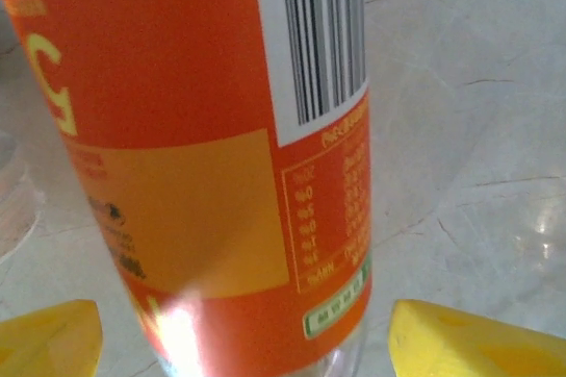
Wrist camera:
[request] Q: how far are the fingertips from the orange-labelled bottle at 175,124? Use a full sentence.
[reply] The separation between the fingertips and the orange-labelled bottle at 175,124 measures 0.058 metres.
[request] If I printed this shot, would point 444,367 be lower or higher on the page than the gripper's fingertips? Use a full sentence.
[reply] In the shot, point 444,367 appears lower than the gripper's fingertips.
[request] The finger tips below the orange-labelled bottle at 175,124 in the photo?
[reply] Yes.
